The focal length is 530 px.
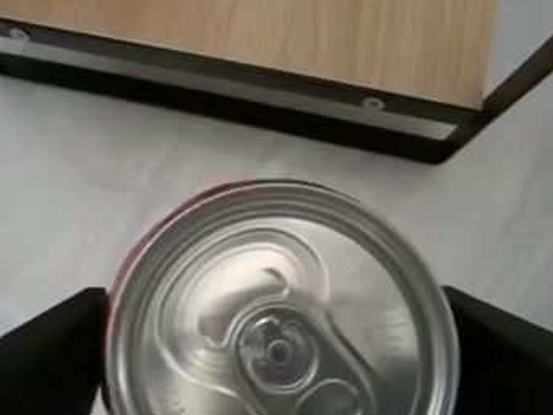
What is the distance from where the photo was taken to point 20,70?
209 mm

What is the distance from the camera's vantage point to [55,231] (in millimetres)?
204

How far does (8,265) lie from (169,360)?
15.0 centimetres

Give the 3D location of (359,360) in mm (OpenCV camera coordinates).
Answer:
(12, 24, 82)

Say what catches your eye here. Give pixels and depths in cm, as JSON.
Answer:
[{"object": "red can", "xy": [281, 346], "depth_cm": 8.2}]

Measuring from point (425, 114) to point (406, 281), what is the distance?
0.362 feet

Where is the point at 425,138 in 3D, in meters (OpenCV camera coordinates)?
(0.054, -0.025, 0.204)

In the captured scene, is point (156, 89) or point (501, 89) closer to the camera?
point (501, 89)

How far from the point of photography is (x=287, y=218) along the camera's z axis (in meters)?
0.086

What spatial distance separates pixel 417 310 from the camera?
8.5 centimetres

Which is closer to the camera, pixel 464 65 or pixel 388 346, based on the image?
pixel 388 346

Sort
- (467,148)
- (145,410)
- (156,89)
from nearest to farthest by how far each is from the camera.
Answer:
1. (145,410)
2. (156,89)
3. (467,148)

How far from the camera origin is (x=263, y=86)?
0.184 meters

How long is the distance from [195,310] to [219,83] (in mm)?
136

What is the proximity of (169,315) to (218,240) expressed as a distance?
1.4 cm

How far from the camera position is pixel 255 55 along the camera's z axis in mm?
177

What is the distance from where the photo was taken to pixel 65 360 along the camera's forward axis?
3.10 inches

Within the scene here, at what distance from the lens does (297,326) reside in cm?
8.3
